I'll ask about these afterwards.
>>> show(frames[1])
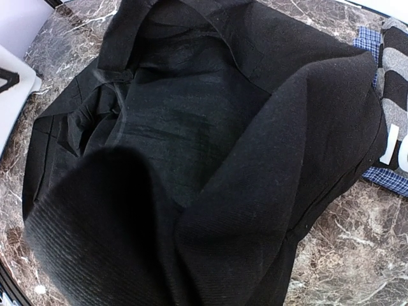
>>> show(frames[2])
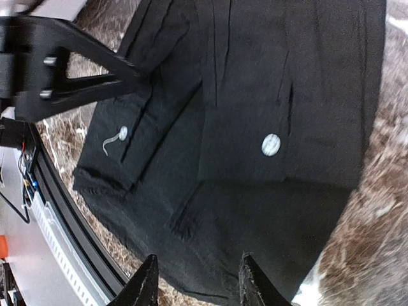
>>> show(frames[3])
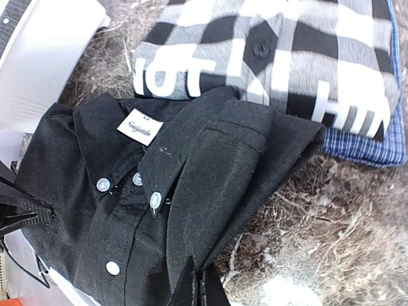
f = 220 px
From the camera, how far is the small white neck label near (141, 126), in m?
Roughly 0.181 meters
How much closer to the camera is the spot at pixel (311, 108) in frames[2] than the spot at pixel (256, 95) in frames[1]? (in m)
0.094 meters
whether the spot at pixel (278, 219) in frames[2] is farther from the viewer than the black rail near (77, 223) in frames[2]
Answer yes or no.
No
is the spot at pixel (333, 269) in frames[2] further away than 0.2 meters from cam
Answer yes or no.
No
